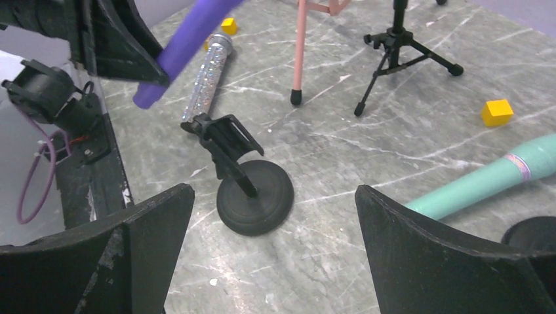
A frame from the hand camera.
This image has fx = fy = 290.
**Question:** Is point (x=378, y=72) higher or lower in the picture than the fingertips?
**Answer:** In the picture, point (x=378, y=72) appears higher than the fingertips.

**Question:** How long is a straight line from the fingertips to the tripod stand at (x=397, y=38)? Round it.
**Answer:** Close to 36 centimeters.

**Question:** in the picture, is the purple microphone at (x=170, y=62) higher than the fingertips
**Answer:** Yes.

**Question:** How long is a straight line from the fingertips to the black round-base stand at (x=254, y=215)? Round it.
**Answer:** Close to 25 centimeters.

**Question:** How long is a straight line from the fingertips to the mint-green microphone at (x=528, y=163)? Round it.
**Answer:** Close to 33 centimeters.

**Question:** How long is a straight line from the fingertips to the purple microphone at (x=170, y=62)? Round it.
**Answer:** Close to 27 centimeters.

